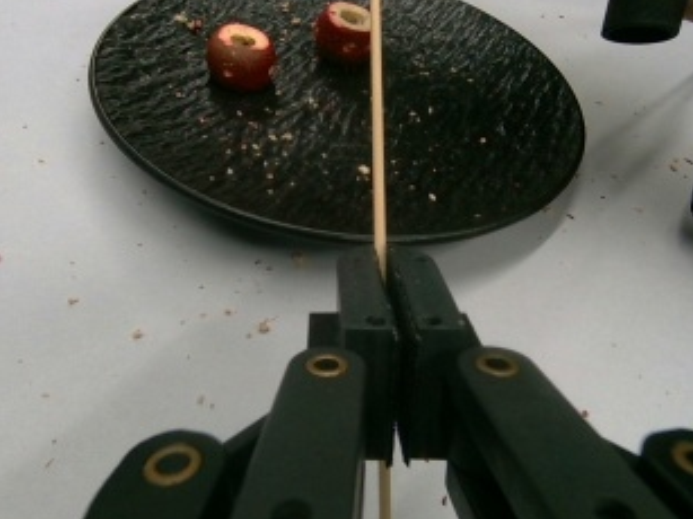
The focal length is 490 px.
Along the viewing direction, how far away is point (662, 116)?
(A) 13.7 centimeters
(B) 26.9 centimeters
(B) 26.9 centimeters
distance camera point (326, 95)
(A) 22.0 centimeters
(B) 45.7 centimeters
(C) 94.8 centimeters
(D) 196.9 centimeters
(A) 22.0 centimeters
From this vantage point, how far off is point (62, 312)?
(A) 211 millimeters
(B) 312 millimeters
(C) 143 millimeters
(C) 143 millimeters
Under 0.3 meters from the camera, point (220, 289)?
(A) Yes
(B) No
(A) Yes
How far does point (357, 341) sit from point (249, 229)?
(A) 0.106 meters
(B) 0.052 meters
(A) 0.106 meters
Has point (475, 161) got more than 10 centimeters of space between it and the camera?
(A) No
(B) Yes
(B) Yes
